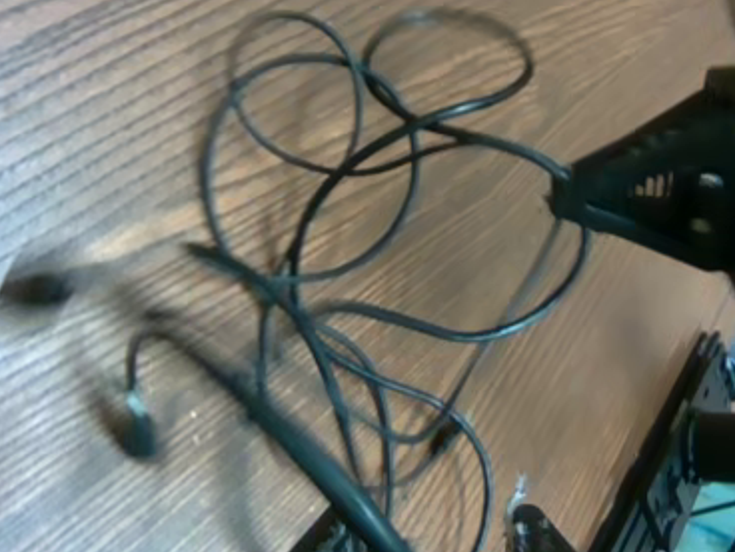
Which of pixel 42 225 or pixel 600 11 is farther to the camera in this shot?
pixel 600 11

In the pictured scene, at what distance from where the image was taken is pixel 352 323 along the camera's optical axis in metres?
0.357

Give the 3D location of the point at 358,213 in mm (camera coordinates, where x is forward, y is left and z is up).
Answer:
(370, 4, 35)

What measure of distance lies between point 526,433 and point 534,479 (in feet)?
0.111

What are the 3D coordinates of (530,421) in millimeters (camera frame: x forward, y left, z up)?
(449, -116, -103)

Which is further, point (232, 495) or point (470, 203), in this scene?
point (470, 203)

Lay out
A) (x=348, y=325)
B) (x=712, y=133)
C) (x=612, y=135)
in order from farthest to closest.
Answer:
(x=612, y=135)
(x=348, y=325)
(x=712, y=133)

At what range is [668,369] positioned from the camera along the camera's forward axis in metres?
0.601

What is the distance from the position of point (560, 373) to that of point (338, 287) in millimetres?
216

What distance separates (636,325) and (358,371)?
0.328 meters

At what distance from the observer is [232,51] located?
33.0 cm

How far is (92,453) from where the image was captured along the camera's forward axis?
0.265m

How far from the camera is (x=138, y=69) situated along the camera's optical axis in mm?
298

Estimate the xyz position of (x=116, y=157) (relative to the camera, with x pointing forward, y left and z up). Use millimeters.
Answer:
(287, 104, 49)

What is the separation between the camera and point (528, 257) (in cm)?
47.0

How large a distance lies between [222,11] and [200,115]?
0.056 metres

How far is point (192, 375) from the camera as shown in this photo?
295 millimetres

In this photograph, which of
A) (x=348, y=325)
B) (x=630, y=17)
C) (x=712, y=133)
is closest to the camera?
(x=712, y=133)

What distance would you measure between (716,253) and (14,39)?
0.292 metres

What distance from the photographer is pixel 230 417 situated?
0.304m

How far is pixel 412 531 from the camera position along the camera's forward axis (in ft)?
1.199

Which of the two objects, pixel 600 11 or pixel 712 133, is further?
pixel 600 11

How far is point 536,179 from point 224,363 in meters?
0.292
